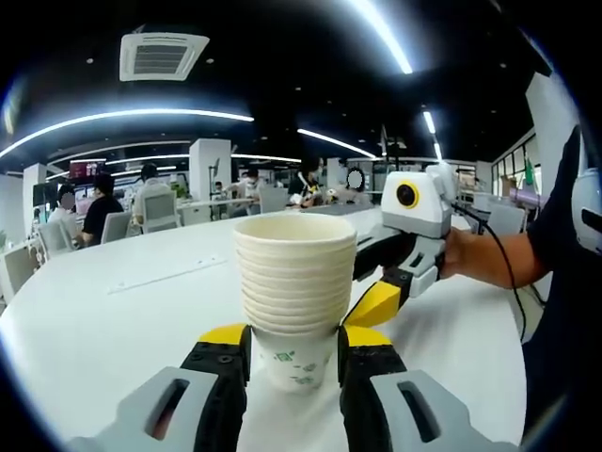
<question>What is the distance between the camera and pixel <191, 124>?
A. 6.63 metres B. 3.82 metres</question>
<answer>B.</answer>
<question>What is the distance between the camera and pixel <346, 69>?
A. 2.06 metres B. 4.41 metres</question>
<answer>A.</answer>
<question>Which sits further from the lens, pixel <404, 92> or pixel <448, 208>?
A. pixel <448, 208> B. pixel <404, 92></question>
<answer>B.</answer>
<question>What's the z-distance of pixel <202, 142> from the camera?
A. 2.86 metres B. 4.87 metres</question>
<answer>B.</answer>
